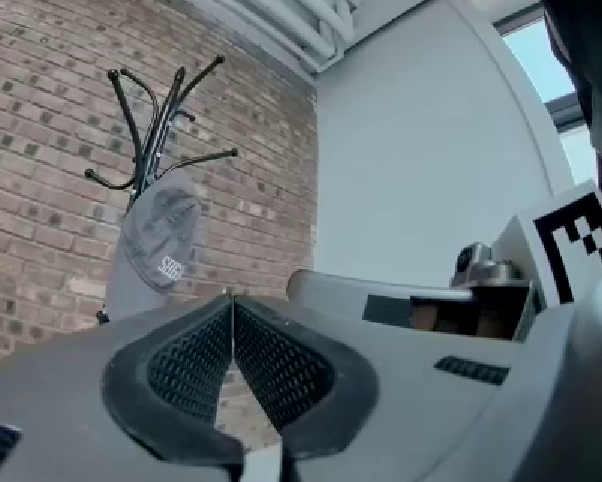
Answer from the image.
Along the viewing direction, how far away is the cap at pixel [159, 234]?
The depth is 28.2 cm.
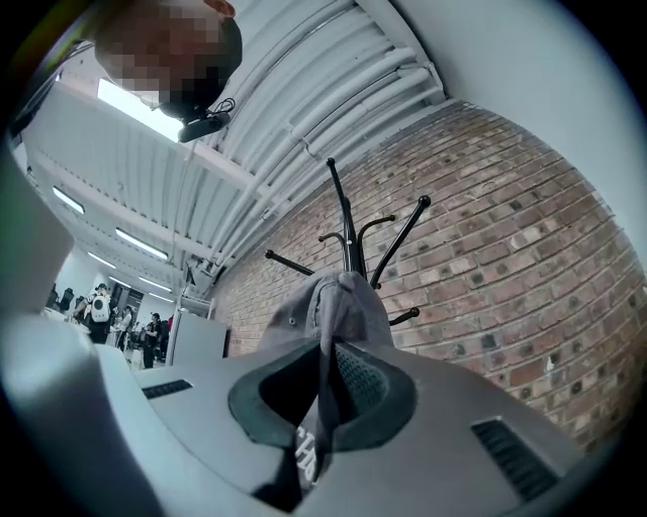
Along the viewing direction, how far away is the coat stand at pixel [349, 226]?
The depth is 38.9 cm.
